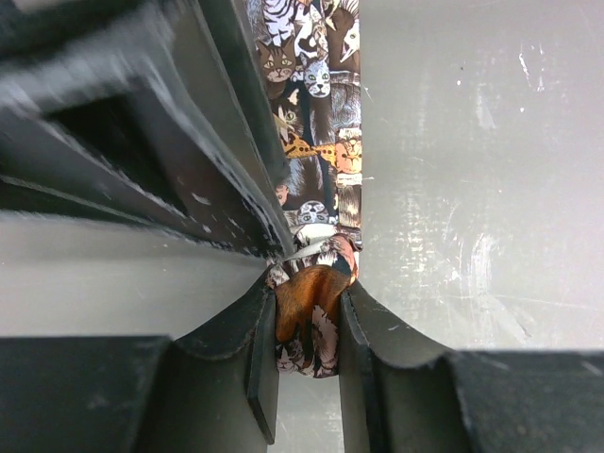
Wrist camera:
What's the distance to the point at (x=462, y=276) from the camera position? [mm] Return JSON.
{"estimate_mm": 150}
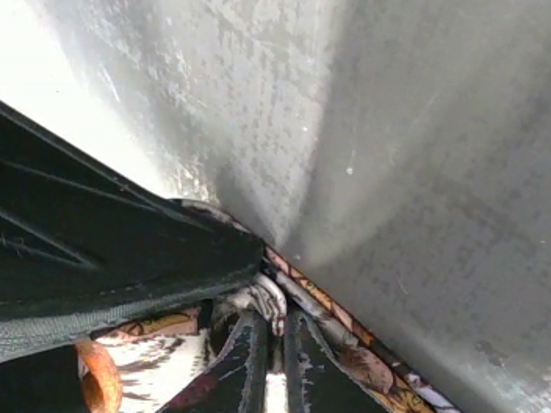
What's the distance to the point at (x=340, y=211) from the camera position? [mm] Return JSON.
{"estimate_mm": 111}
